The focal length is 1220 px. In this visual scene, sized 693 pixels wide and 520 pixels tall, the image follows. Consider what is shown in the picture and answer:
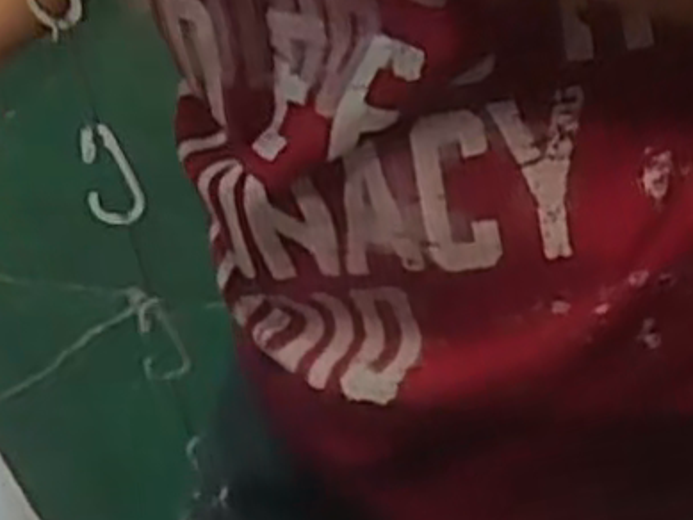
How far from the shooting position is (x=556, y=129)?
40.9 centimetres

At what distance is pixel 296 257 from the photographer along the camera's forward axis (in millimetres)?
464

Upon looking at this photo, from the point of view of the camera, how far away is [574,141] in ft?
1.34

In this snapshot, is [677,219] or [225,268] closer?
[677,219]

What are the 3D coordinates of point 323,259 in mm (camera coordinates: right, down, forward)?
(-9, 0, 465)

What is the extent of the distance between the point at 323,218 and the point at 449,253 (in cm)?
5.0

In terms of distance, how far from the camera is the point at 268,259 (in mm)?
462

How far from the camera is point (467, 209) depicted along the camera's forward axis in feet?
1.39

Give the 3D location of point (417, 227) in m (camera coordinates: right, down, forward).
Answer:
(0.025, -0.012, 0.433)

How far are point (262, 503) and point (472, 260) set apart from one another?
24.9 cm

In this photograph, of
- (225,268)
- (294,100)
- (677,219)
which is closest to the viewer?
(677,219)

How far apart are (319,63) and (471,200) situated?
0.07 m

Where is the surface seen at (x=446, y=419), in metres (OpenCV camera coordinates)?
(0.037, 0.060, 0.451)

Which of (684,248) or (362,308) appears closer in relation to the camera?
(684,248)

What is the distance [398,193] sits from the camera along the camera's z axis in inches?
16.99

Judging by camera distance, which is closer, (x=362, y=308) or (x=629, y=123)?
(x=629, y=123)

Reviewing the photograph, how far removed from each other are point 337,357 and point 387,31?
14.0 cm

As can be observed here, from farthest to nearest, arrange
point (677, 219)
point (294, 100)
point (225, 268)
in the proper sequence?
point (225, 268)
point (294, 100)
point (677, 219)

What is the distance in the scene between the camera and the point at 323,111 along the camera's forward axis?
41.5 cm

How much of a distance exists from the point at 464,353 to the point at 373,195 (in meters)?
0.07

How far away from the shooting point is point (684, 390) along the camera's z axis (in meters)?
0.42

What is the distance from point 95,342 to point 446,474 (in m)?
1.49

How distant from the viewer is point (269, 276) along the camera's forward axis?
46.7 cm
